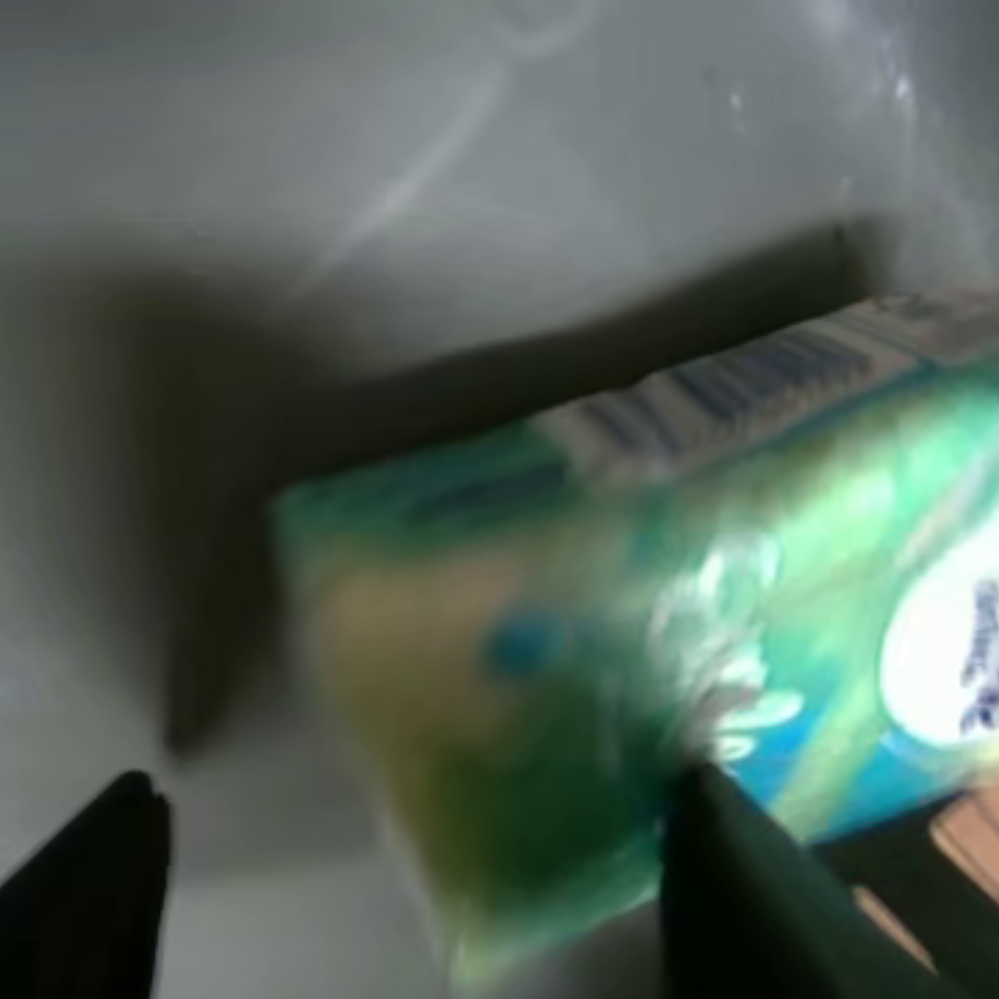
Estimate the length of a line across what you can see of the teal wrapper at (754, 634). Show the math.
Physical span ≈ 4.9 cm
Opposite edges: (668, 370), (820, 837)
Span in the image = √((820 − 668)² + (837 − 370)²) = 491 px
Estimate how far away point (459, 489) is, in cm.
7.6
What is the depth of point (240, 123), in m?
0.082
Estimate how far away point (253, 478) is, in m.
0.094
